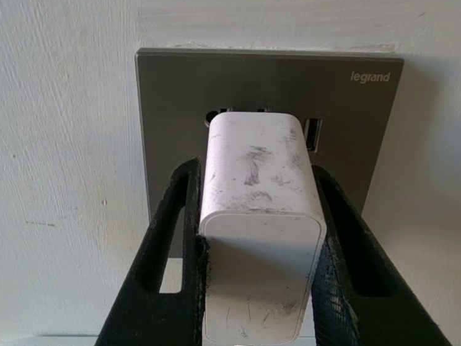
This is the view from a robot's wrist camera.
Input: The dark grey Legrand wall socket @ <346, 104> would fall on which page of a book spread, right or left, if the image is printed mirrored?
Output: left
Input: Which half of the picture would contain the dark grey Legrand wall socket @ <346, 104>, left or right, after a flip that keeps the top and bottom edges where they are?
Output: left
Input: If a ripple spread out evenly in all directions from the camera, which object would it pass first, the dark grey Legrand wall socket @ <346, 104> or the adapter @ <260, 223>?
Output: the adapter
